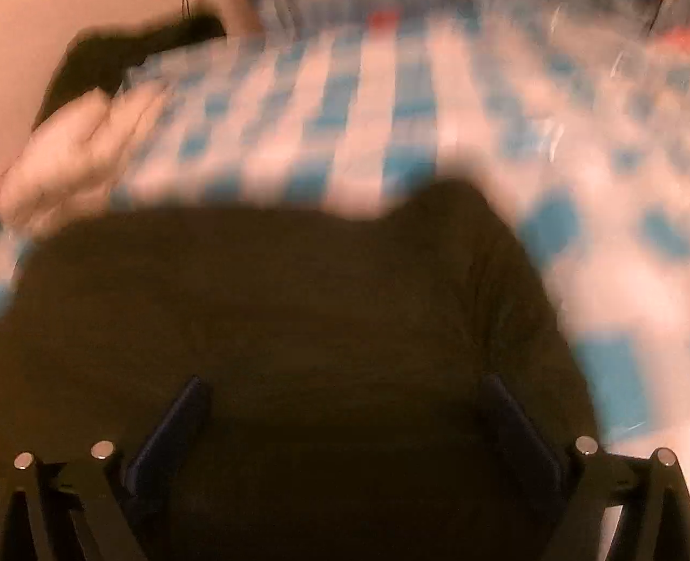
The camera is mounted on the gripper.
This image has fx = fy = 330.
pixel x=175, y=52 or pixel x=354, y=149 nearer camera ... pixel x=354, y=149
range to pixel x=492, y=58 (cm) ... 36.7
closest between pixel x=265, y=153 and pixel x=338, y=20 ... pixel x=265, y=153
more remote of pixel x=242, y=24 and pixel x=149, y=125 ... pixel x=242, y=24
